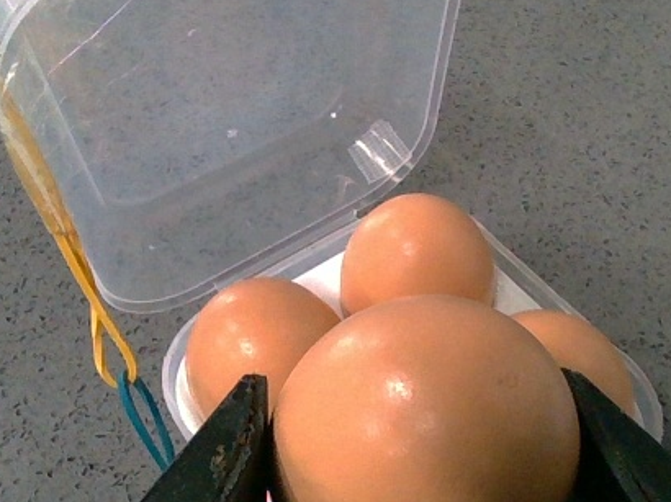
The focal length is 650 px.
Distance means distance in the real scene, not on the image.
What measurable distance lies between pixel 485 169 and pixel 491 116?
0.113ft

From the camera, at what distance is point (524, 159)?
10.62 inches

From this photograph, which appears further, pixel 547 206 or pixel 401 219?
pixel 547 206

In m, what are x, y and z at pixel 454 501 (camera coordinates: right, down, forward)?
(0.014, 0.029, 0.074)

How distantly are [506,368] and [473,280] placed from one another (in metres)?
0.089

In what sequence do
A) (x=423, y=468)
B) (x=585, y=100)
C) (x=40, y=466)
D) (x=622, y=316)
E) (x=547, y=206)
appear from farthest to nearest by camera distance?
(x=585, y=100)
(x=547, y=206)
(x=622, y=316)
(x=40, y=466)
(x=423, y=468)

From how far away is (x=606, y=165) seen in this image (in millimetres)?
264

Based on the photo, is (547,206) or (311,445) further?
(547,206)

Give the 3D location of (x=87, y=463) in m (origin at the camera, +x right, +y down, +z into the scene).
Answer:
(-0.073, 0.063, 0.192)

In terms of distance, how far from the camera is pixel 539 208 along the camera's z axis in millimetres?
252

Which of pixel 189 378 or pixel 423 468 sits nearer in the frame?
pixel 423 468

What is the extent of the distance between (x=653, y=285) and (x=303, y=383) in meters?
0.182

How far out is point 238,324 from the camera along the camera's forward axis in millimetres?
147

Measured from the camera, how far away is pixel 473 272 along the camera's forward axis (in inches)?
6.61

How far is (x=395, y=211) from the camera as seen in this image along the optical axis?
17.0 cm

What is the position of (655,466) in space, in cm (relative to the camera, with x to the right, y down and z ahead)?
(3.8, 2.6, 7.6)

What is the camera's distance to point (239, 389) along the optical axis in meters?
0.093

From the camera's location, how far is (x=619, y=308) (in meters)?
0.220

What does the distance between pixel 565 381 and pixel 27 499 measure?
164mm

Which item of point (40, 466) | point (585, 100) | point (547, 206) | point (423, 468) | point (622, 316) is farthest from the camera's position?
point (585, 100)

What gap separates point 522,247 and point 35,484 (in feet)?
0.584

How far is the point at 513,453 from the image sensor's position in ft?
0.248
